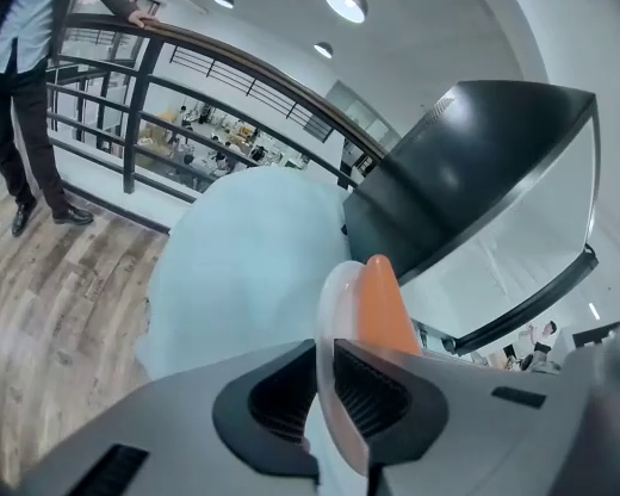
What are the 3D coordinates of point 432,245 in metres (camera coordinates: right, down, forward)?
(0.153, -0.005, 0.198)

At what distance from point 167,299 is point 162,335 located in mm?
36

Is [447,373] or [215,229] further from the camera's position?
[215,229]

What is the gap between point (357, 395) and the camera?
0.252 feet

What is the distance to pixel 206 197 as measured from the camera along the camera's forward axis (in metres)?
0.266

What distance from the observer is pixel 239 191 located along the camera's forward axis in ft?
1.048

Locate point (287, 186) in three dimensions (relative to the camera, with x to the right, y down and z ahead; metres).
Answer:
(-0.056, -0.154, 0.441)

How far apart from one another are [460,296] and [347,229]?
0.394m

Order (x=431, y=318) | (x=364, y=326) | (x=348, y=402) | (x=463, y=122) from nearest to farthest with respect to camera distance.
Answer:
(x=348, y=402), (x=364, y=326), (x=463, y=122), (x=431, y=318)

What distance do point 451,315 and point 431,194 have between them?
399mm

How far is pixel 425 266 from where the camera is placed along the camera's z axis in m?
0.202

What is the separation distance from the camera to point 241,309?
7.38 inches

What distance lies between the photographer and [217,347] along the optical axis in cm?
14.9

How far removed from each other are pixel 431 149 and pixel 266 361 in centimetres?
38.6

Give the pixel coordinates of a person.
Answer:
[16, 60]

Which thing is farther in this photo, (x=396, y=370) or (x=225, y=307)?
(x=225, y=307)

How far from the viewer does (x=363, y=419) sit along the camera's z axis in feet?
0.229

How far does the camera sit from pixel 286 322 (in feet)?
0.683
